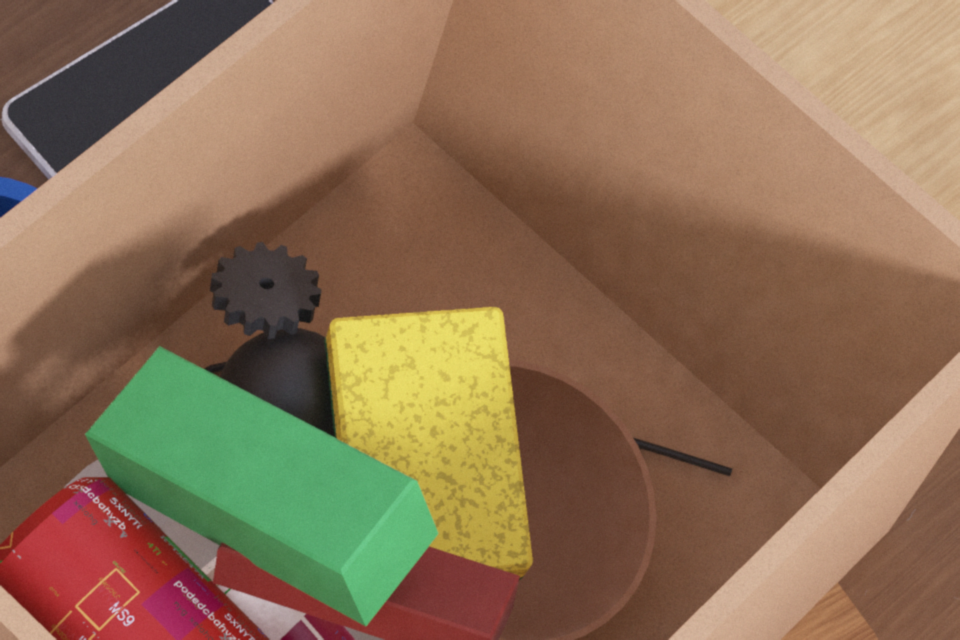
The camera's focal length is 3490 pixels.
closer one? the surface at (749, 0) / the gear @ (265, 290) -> the gear @ (265, 290)
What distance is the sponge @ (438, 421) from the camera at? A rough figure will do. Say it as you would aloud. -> one hundred forty-four centimetres
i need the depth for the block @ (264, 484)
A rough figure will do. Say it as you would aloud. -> one hundred thirty centimetres
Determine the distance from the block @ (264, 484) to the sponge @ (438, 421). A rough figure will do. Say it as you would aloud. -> sixteen centimetres
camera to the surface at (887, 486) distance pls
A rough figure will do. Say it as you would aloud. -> one hundred forty-two centimetres
